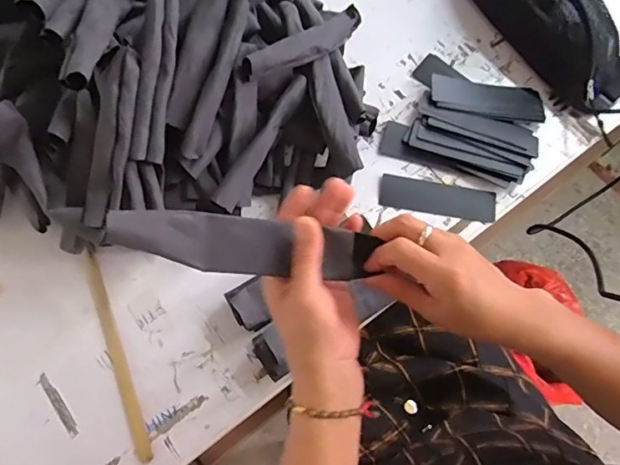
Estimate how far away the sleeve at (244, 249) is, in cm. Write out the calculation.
Edge pixels: (106, 231), (368, 260)
Real size ≈ 20.1 cm
Size in pixels = √((368 - 106)² + (260 - 231)²) = 264 px
Focal length ≈ 480 px
Depth = focal length · real size / size in pixels = 480 · 20.1 / 264 = 36.5 cm
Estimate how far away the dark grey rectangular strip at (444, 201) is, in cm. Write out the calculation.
Edge pixels: (378, 189), (495, 209)
Real size ≈ 15.6 cm
Size in pixels = √((495 - 378)² + (209 - 189)²) = 119 px
Depth = focal length · real size / size in pixels = 480 · 15.6 / 119 = 62.9 cm
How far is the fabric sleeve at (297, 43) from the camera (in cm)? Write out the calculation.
Edge pixels: (243, 76), (360, 19)
Real size ≈ 15.3 cm
Size in pixels = √((360 - 243)² + (76 - 19)²) = 130 px
Depth = focal length · real size / size in pixels = 480 · 15.3 / 130 = 56.5 cm
